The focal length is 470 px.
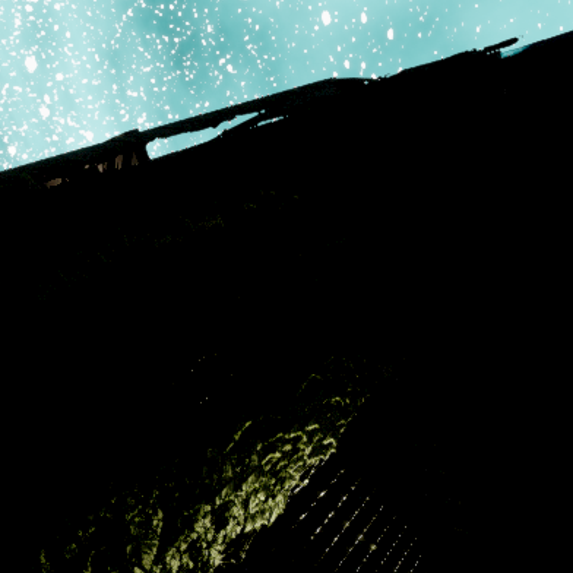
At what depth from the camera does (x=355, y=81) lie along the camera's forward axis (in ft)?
9.41

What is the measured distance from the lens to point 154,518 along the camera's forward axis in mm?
1951

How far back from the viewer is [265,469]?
7.66 feet

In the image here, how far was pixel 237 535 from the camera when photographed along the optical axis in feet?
8.15

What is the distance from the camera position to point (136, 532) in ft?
6.28

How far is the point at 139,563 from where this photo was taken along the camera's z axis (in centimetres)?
192

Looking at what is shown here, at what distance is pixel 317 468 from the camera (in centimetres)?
285

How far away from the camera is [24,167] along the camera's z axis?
181cm

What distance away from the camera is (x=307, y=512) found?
281cm
